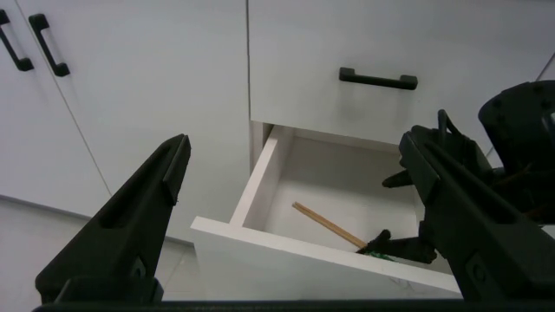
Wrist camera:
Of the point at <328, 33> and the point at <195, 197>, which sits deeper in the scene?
The point at <195, 197>
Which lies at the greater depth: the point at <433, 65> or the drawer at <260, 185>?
The drawer at <260, 185>
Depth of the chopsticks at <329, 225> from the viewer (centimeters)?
Around 53.8 centimetres
